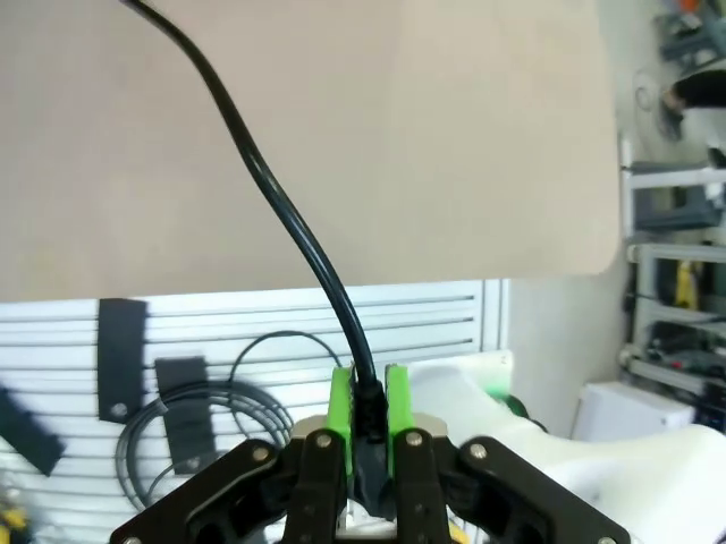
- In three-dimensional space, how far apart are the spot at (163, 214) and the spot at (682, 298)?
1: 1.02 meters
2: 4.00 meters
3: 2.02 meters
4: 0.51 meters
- 3
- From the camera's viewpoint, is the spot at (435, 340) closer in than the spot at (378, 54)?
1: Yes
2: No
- 2
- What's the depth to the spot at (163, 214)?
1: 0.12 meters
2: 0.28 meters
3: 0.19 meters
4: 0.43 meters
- 2
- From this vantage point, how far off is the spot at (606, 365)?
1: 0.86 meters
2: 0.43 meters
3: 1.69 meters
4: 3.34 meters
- 3
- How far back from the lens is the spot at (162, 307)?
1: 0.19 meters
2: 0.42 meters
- 2
